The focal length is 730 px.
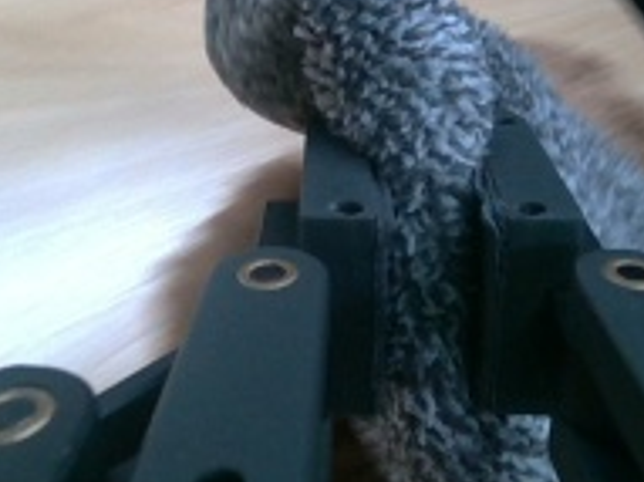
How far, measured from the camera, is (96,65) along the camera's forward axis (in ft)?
0.806

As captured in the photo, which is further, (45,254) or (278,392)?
(45,254)

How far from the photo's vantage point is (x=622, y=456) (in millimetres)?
73

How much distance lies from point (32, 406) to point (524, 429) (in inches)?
2.32

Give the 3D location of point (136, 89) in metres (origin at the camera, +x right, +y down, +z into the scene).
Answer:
(-0.063, -0.052, 0.250)

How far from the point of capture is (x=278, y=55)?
0.344 ft

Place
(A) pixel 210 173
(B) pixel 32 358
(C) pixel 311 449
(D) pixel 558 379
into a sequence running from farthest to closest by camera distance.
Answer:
(A) pixel 210 173 → (B) pixel 32 358 → (D) pixel 558 379 → (C) pixel 311 449

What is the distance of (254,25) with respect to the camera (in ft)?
0.334

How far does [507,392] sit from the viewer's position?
0.088 metres

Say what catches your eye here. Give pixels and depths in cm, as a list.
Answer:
- knit (416, 109): 9.4 cm

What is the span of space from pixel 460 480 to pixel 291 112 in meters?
0.060

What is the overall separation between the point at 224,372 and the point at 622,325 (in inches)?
1.45

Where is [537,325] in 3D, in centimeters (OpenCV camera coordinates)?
(2.5, 1.0, 8.5)

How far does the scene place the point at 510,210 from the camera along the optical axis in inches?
3.27

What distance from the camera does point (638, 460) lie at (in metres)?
0.061

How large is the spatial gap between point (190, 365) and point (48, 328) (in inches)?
5.82

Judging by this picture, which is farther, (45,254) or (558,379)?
(45,254)

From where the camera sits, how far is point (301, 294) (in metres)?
0.074
